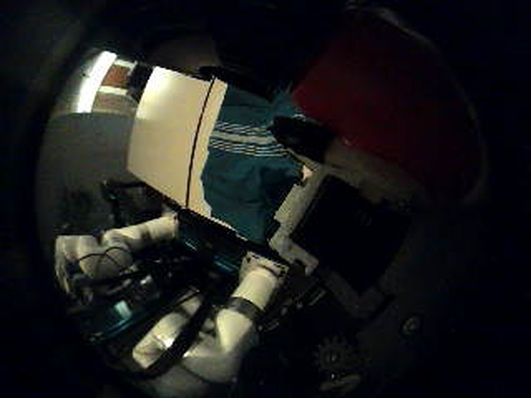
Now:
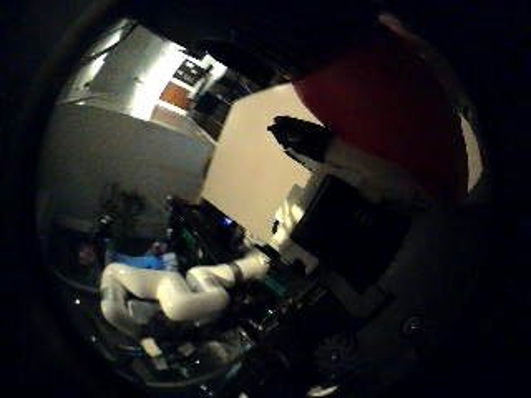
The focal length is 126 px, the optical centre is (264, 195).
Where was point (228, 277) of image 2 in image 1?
[133, 237]
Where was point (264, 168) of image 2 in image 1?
[161, 122]
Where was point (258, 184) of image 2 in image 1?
[156, 140]
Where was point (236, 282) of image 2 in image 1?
[143, 242]
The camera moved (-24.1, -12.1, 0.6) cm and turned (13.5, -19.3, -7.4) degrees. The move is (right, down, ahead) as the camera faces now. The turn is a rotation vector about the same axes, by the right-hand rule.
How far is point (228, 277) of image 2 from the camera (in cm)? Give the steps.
Match in image 1: (133, 237)
Lens distortion: too large to triangulate
Depth ≈ 39.7 cm
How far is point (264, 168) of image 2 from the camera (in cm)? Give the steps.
Match in image 1: (161, 122)
Lens distortion: too large to triangulate
Depth ≈ 56.7 cm
